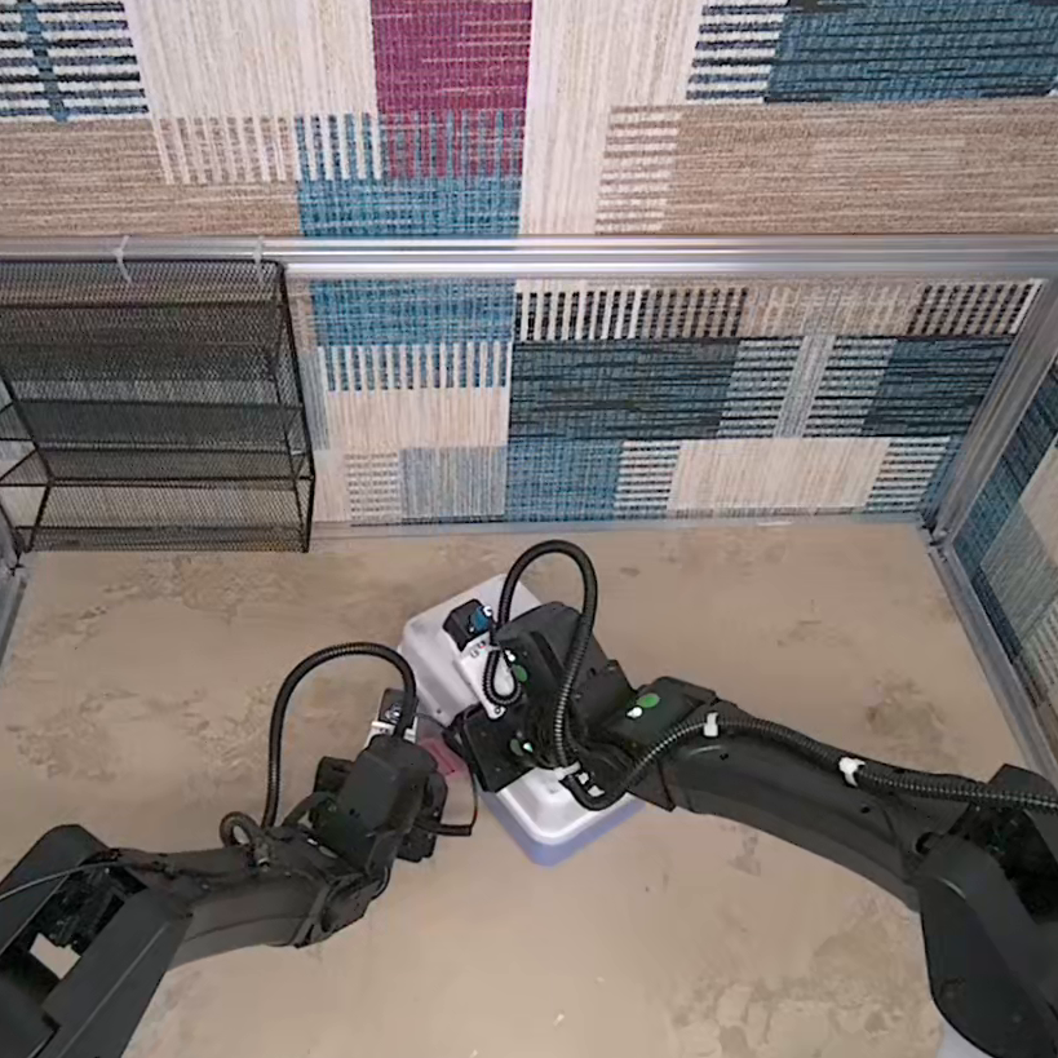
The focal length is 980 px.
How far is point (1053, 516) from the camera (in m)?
1.062
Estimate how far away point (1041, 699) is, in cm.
109.0
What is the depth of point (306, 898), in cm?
65.1
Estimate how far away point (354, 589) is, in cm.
118.5
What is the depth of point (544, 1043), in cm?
85.1
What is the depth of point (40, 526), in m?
1.137
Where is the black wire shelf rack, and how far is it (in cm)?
(114, 404), 112.6 cm
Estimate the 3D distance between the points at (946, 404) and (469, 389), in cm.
56.1
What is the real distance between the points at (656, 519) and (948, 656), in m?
0.380
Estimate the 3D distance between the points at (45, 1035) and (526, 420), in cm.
86.7
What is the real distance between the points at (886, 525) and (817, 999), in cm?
65.3
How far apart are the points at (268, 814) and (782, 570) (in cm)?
72.7
